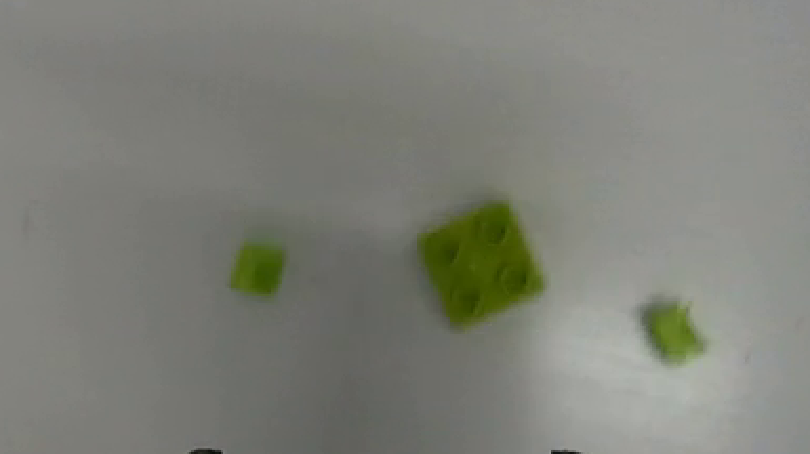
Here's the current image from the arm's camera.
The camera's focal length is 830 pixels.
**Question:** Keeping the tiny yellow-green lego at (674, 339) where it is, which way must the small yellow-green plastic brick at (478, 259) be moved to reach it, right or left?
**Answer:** right

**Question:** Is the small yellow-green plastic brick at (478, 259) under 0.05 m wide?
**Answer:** yes

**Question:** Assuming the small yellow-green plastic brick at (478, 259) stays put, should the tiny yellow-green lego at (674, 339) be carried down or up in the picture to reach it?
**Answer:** up

